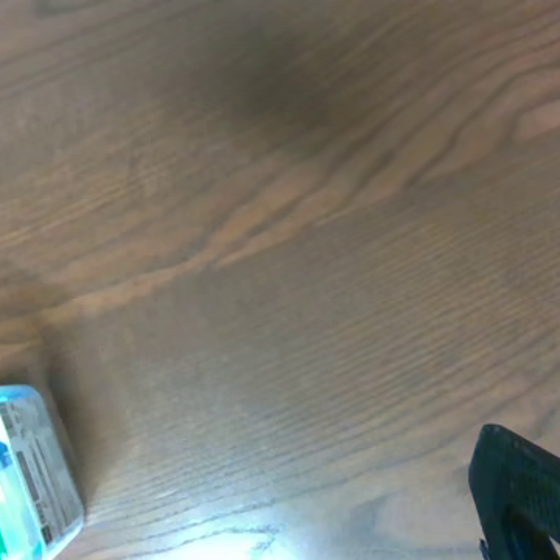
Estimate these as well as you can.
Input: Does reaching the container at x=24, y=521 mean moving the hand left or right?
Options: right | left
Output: left
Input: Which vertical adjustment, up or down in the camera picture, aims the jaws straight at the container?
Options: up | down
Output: down
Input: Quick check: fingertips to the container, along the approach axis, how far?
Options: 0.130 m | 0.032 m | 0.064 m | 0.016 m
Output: 0.130 m
